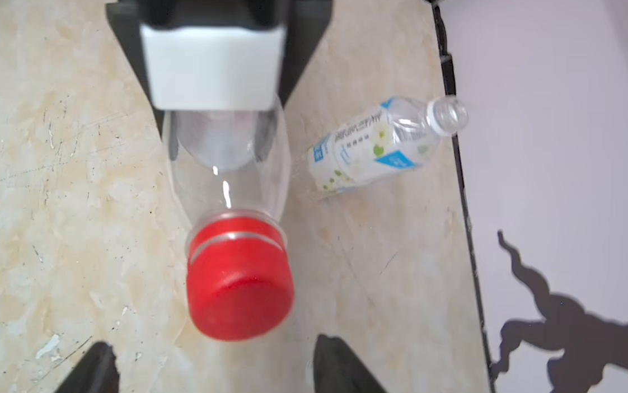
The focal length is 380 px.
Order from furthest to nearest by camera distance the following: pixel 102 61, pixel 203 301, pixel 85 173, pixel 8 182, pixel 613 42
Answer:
1. pixel 613 42
2. pixel 102 61
3. pixel 85 173
4. pixel 8 182
5. pixel 203 301

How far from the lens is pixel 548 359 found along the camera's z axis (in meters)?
0.63

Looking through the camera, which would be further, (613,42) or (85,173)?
(613,42)

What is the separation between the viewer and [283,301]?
0.12m

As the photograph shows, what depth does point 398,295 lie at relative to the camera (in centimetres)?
55.2

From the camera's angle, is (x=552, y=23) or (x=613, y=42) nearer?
(x=613, y=42)

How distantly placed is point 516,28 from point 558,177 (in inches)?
9.87

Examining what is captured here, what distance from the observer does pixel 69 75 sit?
0.33 meters

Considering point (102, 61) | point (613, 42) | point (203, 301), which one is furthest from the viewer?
point (613, 42)

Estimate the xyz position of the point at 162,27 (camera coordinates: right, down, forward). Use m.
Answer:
(-0.030, -0.032, 0.068)

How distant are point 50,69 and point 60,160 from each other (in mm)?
92

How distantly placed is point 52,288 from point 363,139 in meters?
0.31

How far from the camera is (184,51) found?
0.237 feet

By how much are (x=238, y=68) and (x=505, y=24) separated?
2.577 ft

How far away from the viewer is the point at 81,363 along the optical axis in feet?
0.26

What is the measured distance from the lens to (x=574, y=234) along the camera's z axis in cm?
62.7

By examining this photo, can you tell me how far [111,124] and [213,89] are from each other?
13.07 inches

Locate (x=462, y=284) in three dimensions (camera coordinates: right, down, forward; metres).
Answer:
(0.199, 0.112, 0.636)

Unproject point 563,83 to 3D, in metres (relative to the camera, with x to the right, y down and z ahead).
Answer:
(0.358, -0.165, 0.663)

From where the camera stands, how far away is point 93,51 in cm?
35.1

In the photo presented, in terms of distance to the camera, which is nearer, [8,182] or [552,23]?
[8,182]

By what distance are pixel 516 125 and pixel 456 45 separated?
0.20 m

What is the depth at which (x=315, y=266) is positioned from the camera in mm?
479
